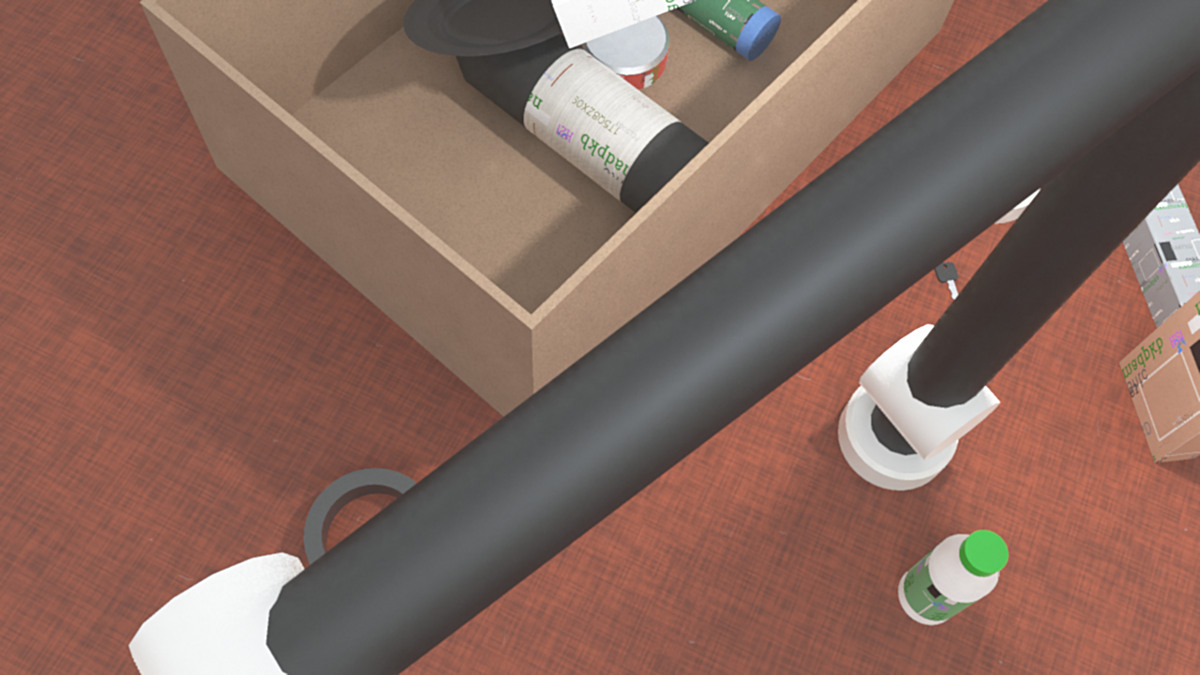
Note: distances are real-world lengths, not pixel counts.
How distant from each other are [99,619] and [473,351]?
35.2 cm

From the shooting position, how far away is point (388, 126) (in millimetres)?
1075

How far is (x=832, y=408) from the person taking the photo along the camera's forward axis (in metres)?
0.974

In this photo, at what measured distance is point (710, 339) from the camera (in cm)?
40.5

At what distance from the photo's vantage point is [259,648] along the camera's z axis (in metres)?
0.414

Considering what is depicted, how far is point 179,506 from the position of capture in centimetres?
91.4

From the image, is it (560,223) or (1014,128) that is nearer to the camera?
(1014,128)

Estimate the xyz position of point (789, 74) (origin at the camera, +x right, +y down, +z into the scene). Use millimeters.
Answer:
(141, -196, 849)

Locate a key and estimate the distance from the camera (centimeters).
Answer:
(948, 277), 103.0 centimeters

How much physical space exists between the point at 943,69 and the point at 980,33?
0.212 feet

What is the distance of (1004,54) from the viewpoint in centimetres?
40.9

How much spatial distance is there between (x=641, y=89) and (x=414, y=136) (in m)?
0.223

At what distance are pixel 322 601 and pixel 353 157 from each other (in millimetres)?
708

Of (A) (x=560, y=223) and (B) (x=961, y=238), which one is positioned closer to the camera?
(B) (x=961, y=238)

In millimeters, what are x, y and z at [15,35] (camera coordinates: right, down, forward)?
(-566, -293, 1106)

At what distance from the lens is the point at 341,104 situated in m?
1.084

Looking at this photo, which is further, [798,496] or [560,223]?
[560,223]

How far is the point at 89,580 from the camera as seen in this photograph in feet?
2.909
